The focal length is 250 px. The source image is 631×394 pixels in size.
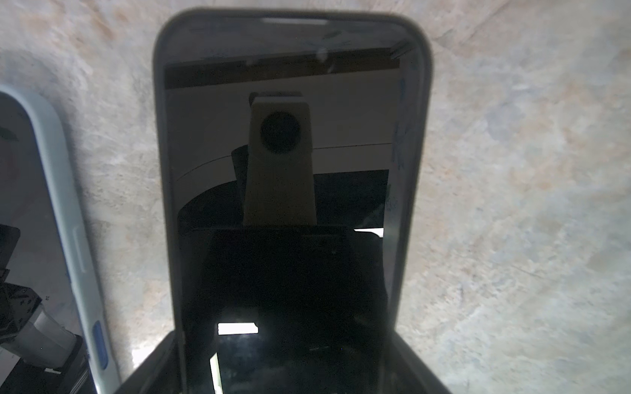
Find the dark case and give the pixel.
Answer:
[282,171]

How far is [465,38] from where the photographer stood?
108 mm

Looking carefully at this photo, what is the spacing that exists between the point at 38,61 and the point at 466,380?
0.23 m

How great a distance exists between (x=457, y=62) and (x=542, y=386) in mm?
161

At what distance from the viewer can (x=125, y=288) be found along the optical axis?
0.327 feet

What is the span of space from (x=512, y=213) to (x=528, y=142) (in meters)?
0.03

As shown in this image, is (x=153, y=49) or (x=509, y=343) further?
(x=509, y=343)

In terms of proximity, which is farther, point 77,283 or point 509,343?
point 509,343

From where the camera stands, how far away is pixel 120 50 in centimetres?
8.4

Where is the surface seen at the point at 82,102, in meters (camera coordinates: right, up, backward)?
(-0.087, 0.033, -0.085)

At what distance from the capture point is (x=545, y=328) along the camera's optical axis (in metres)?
0.14

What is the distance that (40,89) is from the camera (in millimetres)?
81

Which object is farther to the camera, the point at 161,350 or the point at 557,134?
the point at 557,134

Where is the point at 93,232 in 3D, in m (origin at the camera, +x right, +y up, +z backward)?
(-0.092, -0.014, -0.093)

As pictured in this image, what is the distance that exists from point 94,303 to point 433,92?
0.525 ft

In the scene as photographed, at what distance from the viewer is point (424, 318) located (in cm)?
12.9

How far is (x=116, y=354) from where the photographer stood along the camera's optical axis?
0.10 m

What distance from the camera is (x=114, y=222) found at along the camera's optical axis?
9.4 cm
